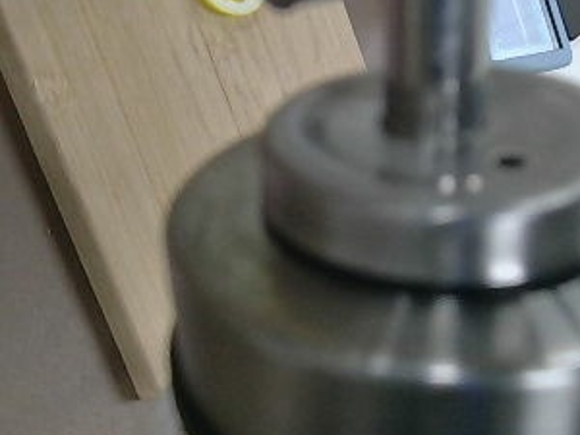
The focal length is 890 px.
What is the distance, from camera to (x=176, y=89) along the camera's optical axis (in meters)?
0.45

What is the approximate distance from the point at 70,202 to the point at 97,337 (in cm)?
6.2

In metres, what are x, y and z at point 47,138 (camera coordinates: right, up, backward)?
(-0.104, 0.034, -0.392)

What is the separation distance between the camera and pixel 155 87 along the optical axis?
17.17 inches

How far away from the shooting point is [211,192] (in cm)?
28.1

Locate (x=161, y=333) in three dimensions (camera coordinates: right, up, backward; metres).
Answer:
(-0.058, -0.053, -0.409)

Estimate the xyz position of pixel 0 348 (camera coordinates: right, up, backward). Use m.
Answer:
(-0.118, -0.054, -0.371)

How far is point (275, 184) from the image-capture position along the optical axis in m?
0.23

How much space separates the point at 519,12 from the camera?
0.92 meters

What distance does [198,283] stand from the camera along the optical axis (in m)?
0.24

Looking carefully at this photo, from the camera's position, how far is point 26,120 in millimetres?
396

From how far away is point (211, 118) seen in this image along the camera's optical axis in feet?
1.51

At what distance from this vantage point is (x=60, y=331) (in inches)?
15.43
